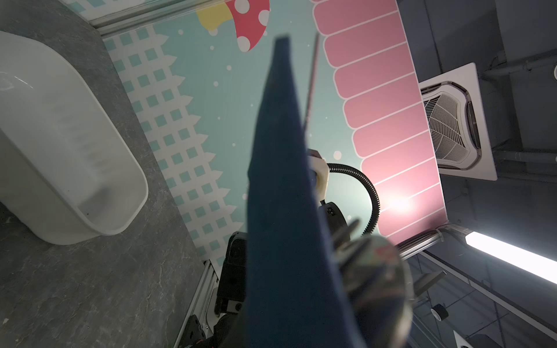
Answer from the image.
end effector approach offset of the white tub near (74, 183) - 7.9in.
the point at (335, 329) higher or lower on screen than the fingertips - Lower.
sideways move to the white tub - Left 12.5in.
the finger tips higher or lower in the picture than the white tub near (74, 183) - Lower.
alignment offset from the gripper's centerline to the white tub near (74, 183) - Left 12.5in, then down 2.6in.
